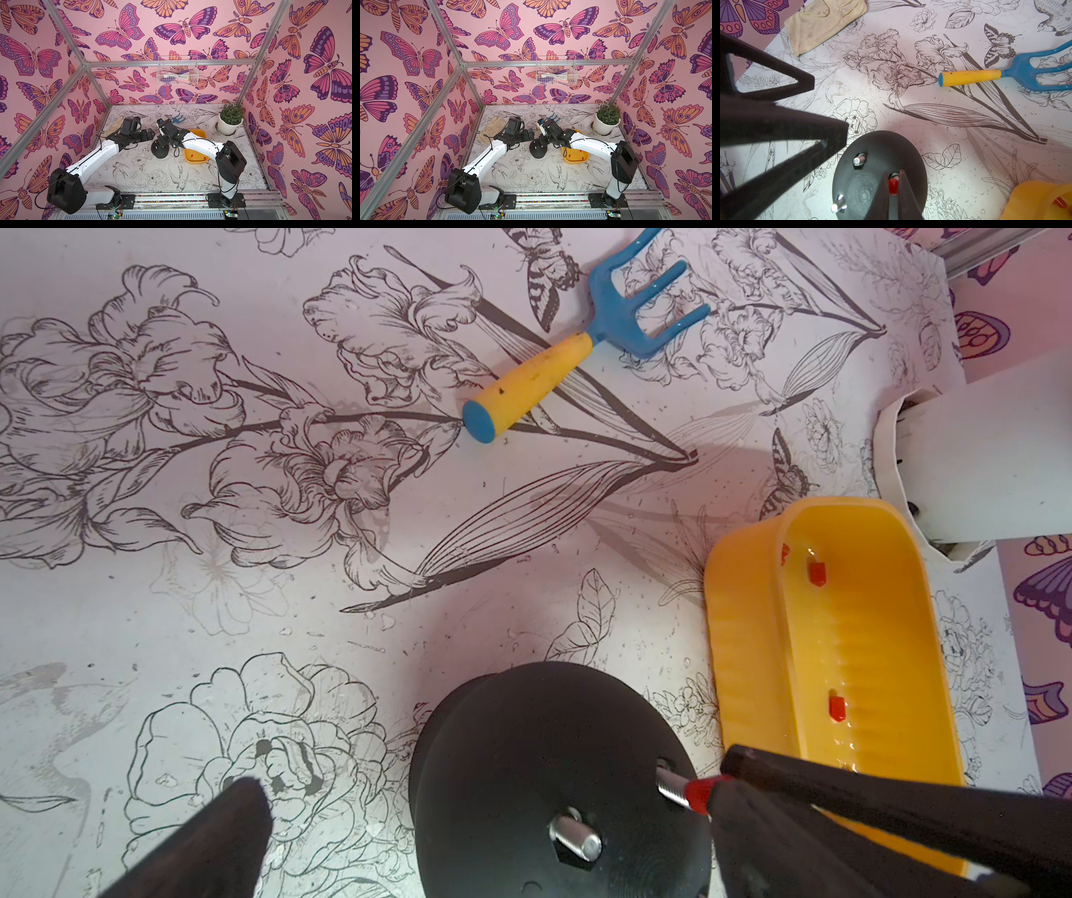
In this photo, of the yellow tray @ (744,643) and the spot at pixel (507,778), the more distant one is the yellow tray @ (744,643).
In this photo, of the yellow handle @ (541,373) and the spot at pixel (673,684), the more distant one is the spot at pixel (673,684).
In this photo, of the spot at pixel (1015,541) and the spot at pixel (55,687), the more distant one is the spot at pixel (1015,541).
In this photo, of the spot at pixel (184,599) and the spot at pixel (427,438), the more distant one is the spot at pixel (427,438).
The straight-line distance between the yellow tray @ (744,643) and the yellow handle @ (541,373) is 20.3 cm.
From the viewpoint of this photo, the spot at pixel (717,441) is 37.1 cm away.
The spot at pixel (1015,541) lies at a distance from the spot at pixel (55,687) of about 89.0 cm.
